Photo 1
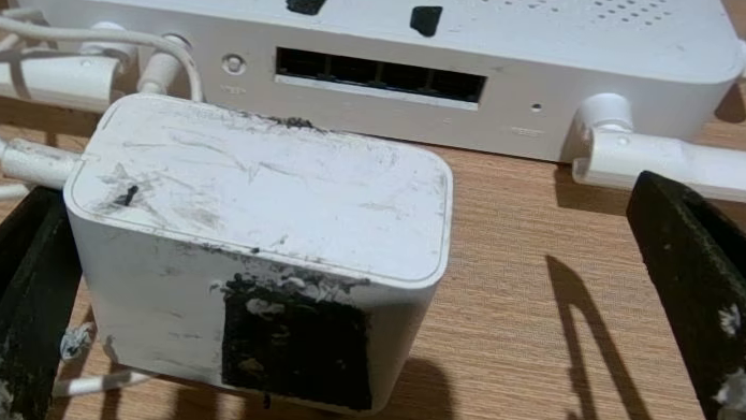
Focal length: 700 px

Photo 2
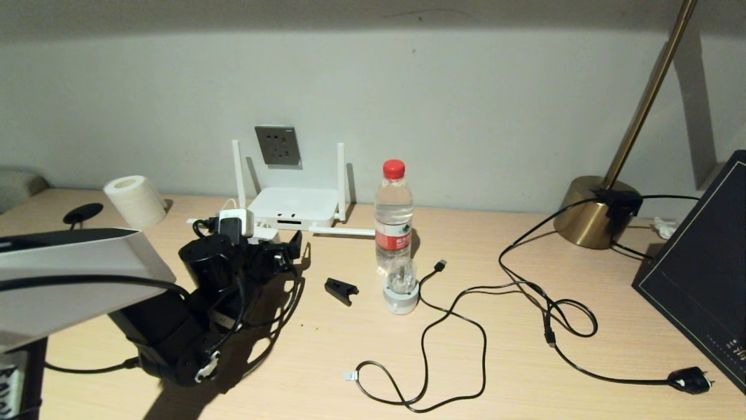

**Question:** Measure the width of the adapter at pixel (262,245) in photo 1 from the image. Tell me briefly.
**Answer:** Roughly 5.0 cm.

